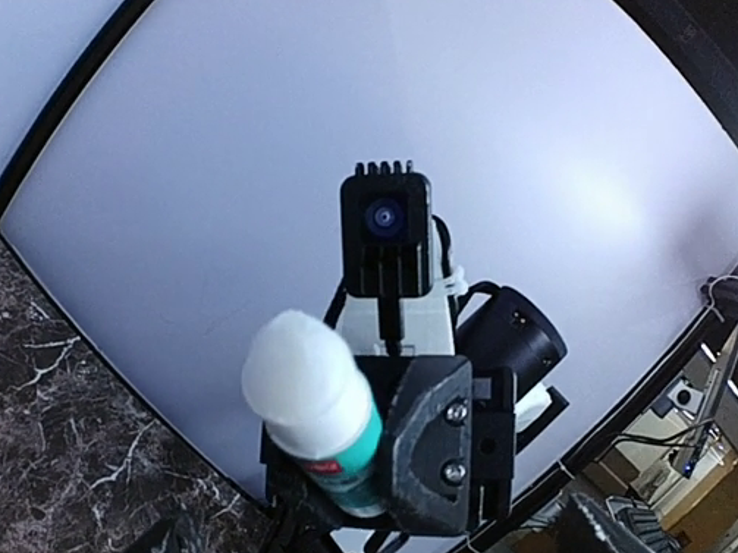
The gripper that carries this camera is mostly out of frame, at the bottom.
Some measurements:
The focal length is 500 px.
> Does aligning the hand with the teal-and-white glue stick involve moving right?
no
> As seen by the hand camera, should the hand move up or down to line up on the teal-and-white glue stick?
up
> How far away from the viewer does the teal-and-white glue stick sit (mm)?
84mm
